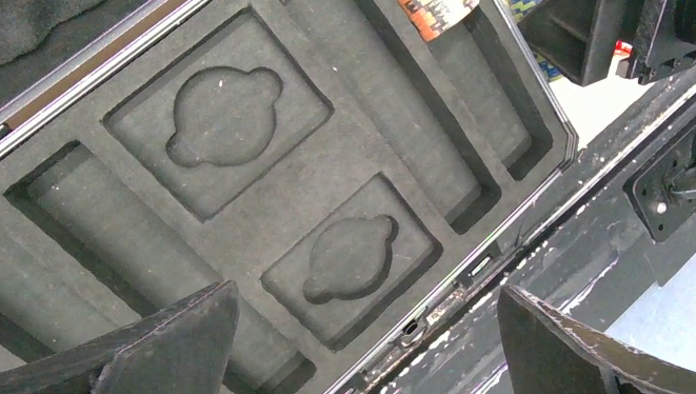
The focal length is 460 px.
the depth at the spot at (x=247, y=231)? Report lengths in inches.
Roughly 9.6 in from the viewpoint.
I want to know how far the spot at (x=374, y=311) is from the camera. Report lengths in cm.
Around 28.1 cm.
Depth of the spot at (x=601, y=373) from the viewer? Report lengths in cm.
I'd estimate 7.2 cm.
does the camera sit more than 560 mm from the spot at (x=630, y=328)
No.
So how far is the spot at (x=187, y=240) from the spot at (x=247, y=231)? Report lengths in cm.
~3.0 cm
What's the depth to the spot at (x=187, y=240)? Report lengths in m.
The camera is 0.237 m from the spot at (x=187, y=240).
